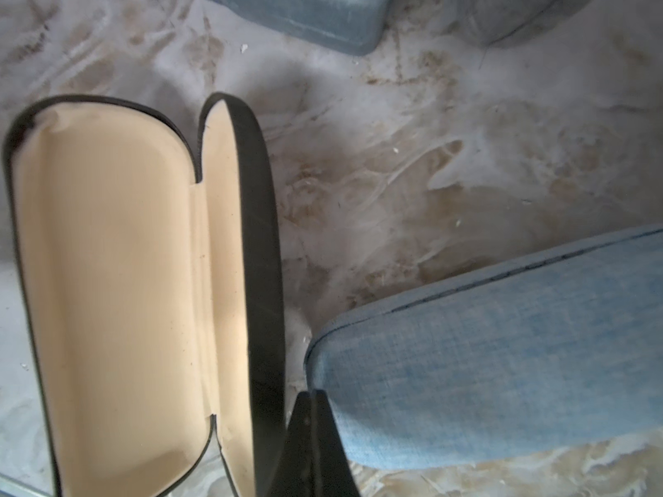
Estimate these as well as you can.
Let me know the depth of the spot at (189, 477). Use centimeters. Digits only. 15.5
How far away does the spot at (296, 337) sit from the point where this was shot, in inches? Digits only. 5.5
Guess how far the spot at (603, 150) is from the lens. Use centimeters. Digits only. 12.0
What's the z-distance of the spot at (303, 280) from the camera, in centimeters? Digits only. 13.3
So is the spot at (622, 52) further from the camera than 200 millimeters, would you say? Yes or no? No.
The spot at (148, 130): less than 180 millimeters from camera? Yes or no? Yes.
